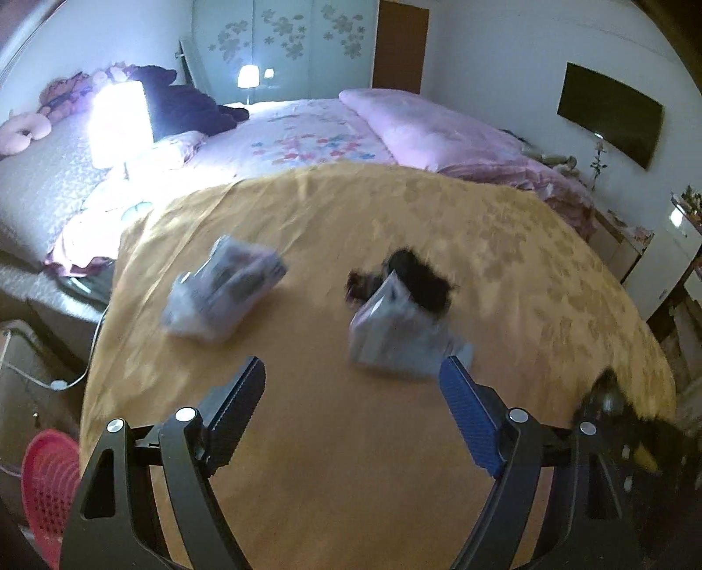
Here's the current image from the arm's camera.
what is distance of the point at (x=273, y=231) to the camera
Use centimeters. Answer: 23.4cm.
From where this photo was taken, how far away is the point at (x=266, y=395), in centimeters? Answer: 13.7cm.
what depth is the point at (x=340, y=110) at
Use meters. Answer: 1.347m.
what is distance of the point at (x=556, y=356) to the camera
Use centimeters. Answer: 16.6cm.
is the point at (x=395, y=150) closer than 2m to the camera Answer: Yep.
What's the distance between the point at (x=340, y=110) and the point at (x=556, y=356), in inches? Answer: 64.9in.
